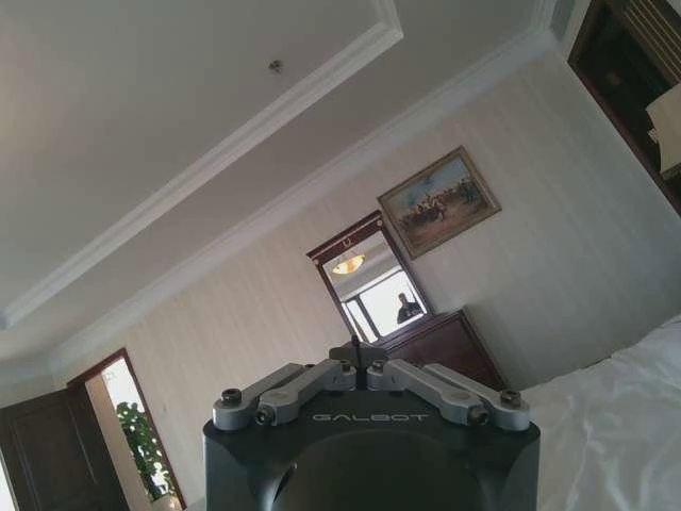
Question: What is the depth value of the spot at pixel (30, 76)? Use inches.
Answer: Roughly 70.0 in from the viewpoint.

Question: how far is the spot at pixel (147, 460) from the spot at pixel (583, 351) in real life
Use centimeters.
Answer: About 426.6 cm, straight-line.

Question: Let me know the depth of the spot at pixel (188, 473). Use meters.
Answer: It's roughly 3.983 m from the lens.

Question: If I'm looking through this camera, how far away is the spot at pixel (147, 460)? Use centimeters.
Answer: The depth is 435.6 cm.

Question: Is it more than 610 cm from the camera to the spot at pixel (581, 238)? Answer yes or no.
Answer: no

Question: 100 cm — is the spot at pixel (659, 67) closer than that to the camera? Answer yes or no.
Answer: no

